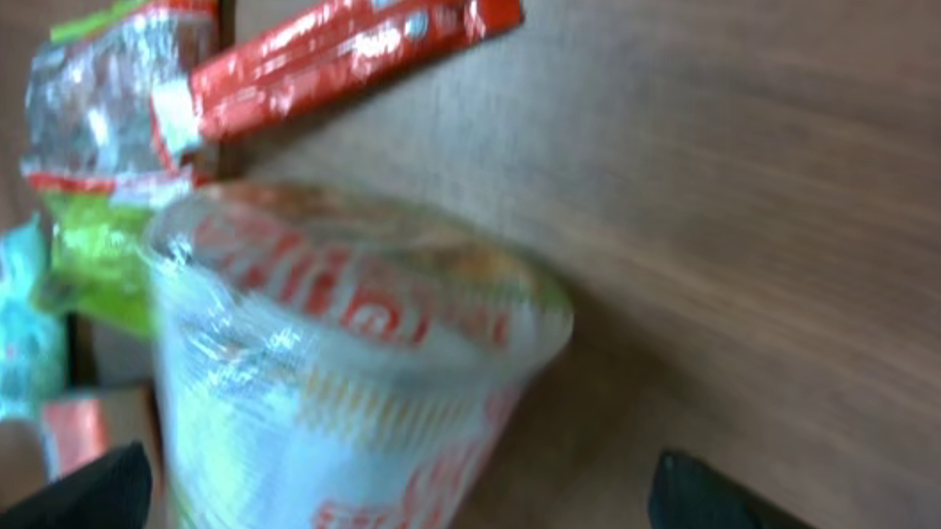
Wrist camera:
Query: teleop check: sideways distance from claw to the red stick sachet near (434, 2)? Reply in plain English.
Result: From here, 0.009m right.
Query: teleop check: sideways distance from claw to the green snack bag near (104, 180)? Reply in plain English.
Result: From here, 0.134m left.
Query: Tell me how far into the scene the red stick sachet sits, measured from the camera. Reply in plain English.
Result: It's roughly 0.168m from the lens.
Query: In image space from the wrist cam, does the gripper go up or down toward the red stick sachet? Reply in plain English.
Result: That's a move up.
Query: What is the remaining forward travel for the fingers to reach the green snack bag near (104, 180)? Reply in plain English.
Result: 0.177m.
